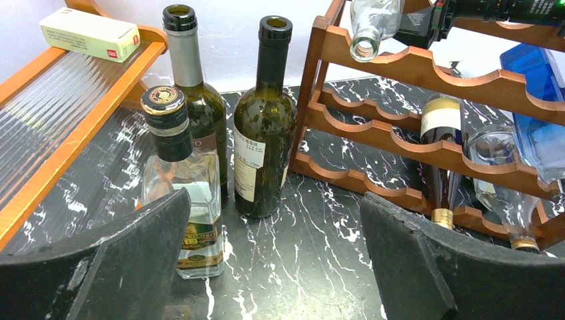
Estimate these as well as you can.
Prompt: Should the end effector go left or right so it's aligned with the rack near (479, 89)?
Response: right

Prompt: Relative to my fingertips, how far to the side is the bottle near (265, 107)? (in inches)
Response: 0.4 left

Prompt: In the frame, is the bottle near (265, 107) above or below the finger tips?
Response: above

